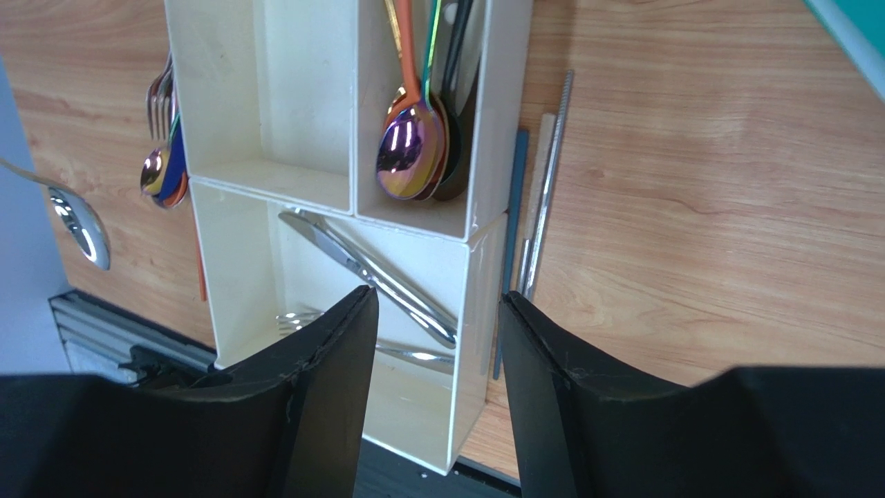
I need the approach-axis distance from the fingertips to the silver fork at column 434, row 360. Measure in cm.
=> roughly 7.7 cm
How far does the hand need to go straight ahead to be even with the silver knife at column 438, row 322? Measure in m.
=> roughly 0.095 m
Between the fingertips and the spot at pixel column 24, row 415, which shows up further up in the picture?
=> the fingertips
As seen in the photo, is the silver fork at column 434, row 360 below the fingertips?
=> yes
